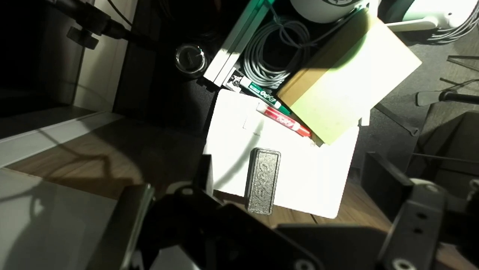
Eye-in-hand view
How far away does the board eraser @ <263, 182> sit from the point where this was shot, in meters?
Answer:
around 0.55 meters
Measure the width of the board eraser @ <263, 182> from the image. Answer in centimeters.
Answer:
around 6 centimeters
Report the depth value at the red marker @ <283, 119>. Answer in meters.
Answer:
around 0.56 meters
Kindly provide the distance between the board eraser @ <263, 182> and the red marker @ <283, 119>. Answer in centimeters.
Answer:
around 13 centimeters
